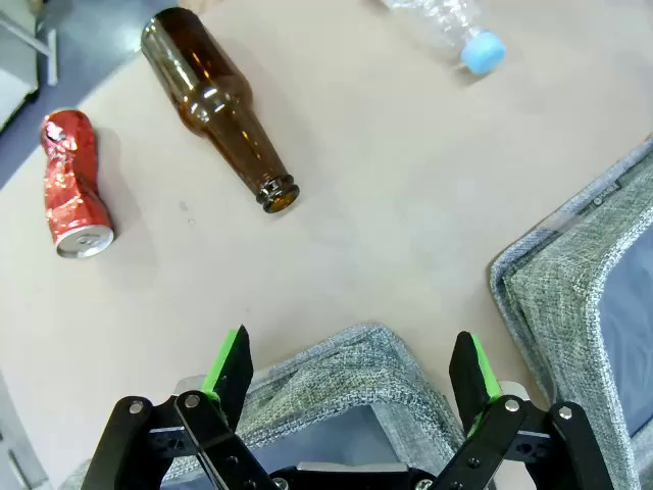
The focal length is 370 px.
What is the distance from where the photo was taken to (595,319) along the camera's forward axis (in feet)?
0.384

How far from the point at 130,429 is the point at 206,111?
183 mm

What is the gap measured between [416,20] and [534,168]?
0.447 ft

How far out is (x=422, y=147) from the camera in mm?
214

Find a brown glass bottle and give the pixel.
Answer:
(219, 107)

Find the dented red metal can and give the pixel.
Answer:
[73,185]

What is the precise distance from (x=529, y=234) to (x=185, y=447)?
211mm

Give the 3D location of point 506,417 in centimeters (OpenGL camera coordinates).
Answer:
(5.2, -4.6, -8.7)

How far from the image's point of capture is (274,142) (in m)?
0.220

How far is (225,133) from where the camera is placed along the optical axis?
20.9 centimetres

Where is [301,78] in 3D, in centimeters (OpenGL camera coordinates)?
(-1.1, 11.4, -22.4)

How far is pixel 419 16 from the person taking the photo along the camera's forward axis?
0.757ft

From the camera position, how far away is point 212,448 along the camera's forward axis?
3.18 inches

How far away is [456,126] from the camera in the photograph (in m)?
0.216

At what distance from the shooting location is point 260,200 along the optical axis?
21.0 cm

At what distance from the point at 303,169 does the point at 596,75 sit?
0.882 feet
